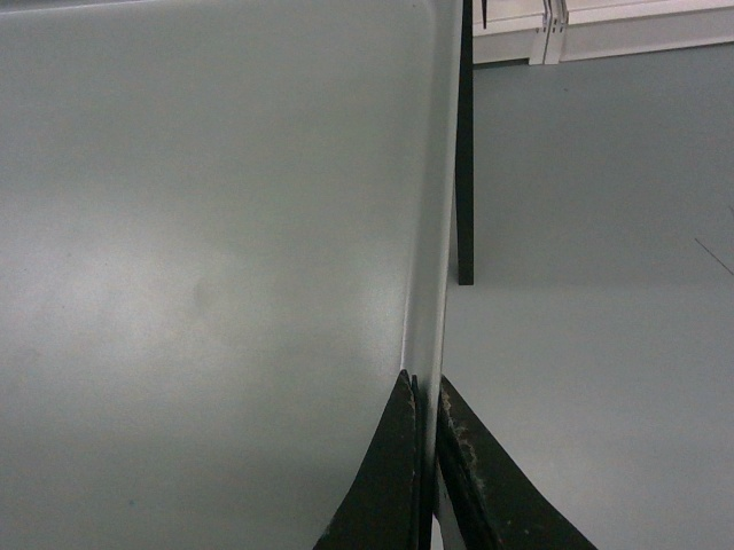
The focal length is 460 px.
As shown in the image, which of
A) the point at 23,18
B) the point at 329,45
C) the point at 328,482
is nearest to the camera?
the point at 328,482

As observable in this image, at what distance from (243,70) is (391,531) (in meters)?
0.148

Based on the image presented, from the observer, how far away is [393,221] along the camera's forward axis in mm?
124

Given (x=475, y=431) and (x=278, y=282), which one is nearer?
(x=475, y=431)

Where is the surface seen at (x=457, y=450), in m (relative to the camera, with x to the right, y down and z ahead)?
(0.013, 0.027, 0.075)

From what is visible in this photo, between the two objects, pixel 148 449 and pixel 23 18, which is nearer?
pixel 148 449

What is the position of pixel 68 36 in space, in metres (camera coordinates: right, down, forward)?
(-0.119, -0.096, 0.178)

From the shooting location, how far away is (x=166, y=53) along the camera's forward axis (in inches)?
6.44

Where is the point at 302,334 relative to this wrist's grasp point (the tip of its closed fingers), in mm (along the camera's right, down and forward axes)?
(-27, -10, 15)

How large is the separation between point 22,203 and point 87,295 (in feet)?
0.157

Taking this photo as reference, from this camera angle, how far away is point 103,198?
0.465ft

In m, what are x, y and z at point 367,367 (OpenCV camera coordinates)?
(-0.002, 0.020, 0.111)

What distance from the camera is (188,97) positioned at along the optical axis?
153 mm

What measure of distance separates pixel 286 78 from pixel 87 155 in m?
0.070

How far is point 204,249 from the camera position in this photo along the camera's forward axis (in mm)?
130

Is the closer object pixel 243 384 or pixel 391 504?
pixel 391 504

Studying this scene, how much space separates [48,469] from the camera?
0.379 ft

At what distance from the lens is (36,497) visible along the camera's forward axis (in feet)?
0.375

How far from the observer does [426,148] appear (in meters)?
0.131

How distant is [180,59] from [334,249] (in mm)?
98

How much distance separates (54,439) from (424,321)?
0.327 feet

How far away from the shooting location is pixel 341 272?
0.121m

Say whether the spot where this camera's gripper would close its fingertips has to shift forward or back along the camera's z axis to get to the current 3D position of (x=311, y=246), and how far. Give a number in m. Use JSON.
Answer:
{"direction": "forward", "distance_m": 0.024}

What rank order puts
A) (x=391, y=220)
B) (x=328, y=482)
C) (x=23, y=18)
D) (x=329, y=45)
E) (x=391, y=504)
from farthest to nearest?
(x=23, y=18), (x=329, y=45), (x=391, y=220), (x=328, y=482), (x=391, y=504)

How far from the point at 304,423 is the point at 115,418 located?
0.164ft

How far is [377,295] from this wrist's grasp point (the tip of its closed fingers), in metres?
0.027

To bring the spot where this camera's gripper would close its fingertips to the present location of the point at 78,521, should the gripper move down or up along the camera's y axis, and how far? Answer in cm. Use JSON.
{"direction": "down", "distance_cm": 3.5}
